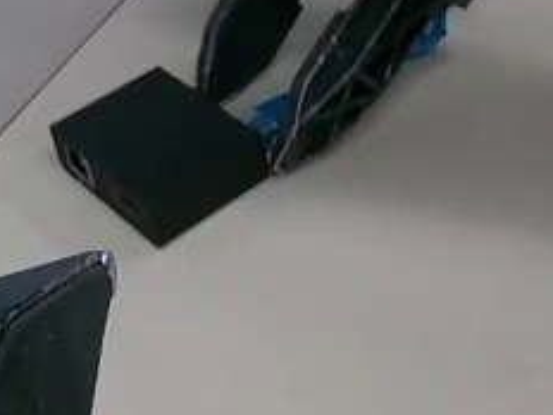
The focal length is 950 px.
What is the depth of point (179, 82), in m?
0.30
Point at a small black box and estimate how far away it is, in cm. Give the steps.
Location: (153, 146)
Opposite edges: (96, 193), (224, 110)
Size in the image = sqrt((224 - 96)^2 + (193 - 110)^2) = 153 px
Physical size ≈ 4.6 cm
Depth = focal length * physical size / size in the image = 950 * 4.6 / 153 = 28.6 cm
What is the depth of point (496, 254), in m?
0.26
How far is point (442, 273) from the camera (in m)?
0.25
